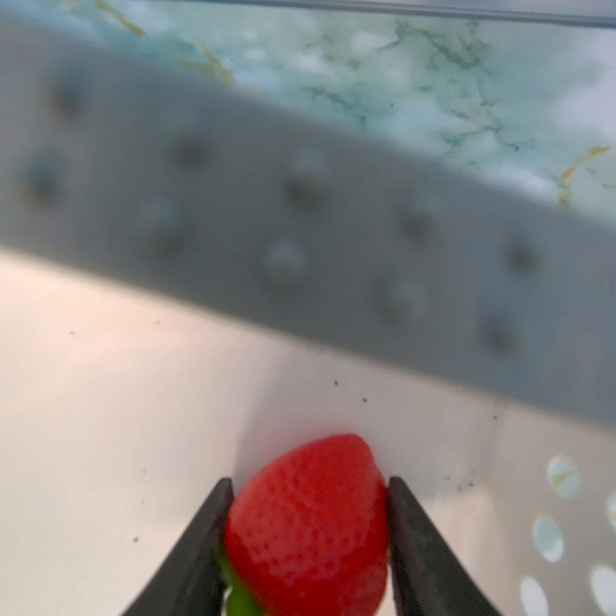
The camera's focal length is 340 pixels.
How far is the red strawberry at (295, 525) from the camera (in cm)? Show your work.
Real span: about 3.7 cm
Edges: (227, 525), (386, 525)
Span in the image = 386 - 227 = 159 px
Distance from the camera = focal length * real span / span in the image = 340 * 3.7 / 159 = 7.9 cm
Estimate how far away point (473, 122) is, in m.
0.104
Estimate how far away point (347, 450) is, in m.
0.091
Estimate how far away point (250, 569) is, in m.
0.072
